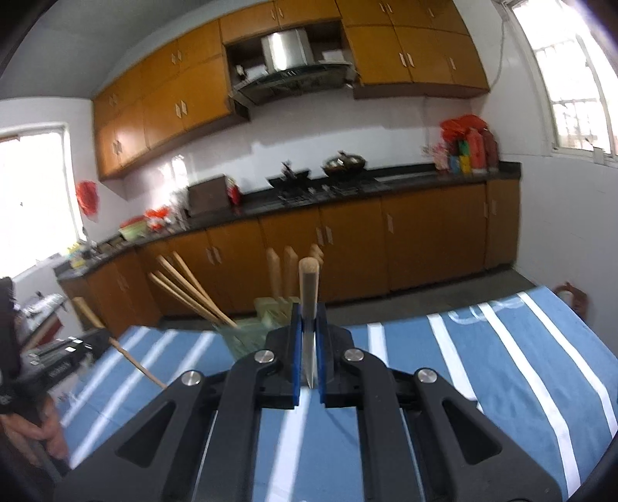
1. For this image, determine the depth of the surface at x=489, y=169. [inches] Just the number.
53.8
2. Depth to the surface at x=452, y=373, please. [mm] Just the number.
295
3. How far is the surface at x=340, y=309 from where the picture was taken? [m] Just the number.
1.600
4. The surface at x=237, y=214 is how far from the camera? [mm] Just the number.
1516
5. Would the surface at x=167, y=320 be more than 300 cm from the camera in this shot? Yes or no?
no
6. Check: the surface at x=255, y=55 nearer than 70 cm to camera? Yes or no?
no
